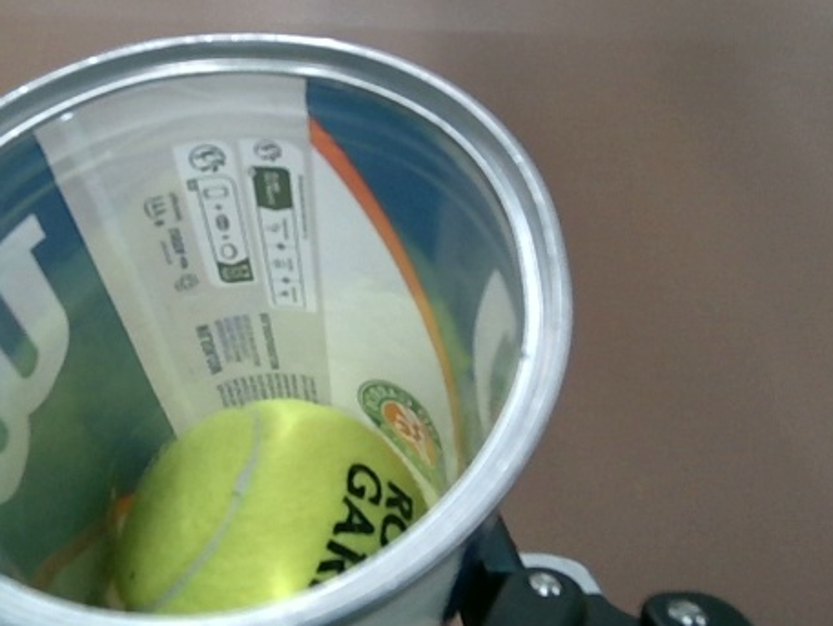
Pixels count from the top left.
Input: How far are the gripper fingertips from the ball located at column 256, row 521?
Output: Around 30 mm, I'd say.
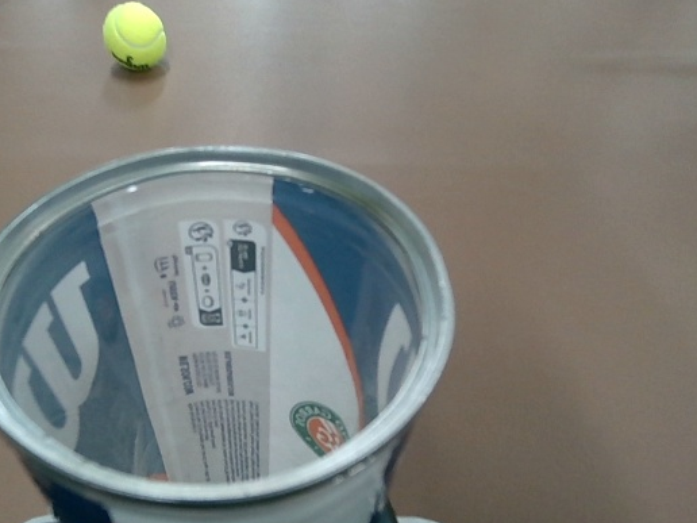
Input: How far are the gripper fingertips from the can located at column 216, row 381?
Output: Around 39 mm, I'd say.
